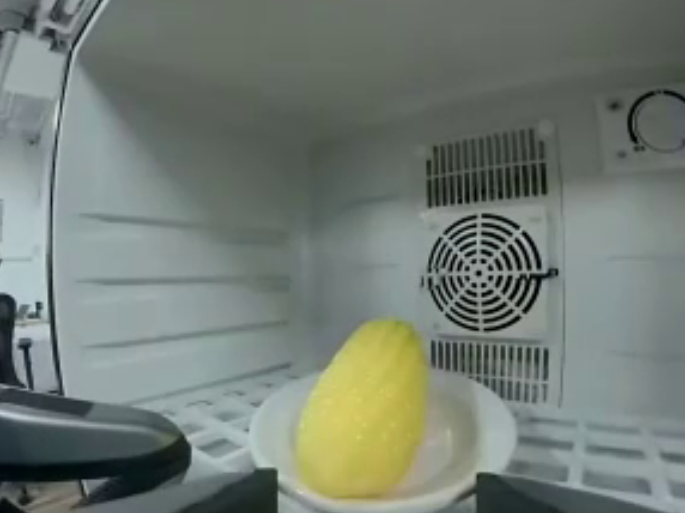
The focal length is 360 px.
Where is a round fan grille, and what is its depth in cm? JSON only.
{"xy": [489, 274], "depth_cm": 24.0}
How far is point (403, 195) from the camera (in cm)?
27.7
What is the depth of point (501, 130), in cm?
23.2
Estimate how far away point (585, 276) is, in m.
0.211
